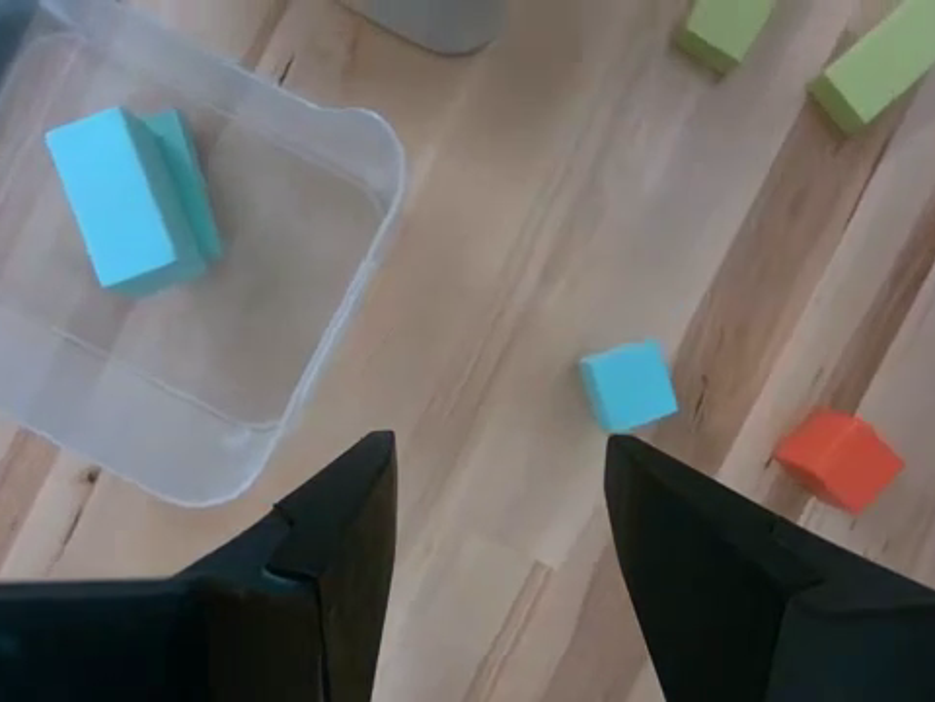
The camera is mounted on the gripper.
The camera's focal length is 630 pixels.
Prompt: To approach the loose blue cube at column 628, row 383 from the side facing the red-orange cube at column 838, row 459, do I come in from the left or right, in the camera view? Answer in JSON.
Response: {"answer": "right"}

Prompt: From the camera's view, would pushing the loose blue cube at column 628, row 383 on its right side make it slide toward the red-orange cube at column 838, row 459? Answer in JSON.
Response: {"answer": "no"}

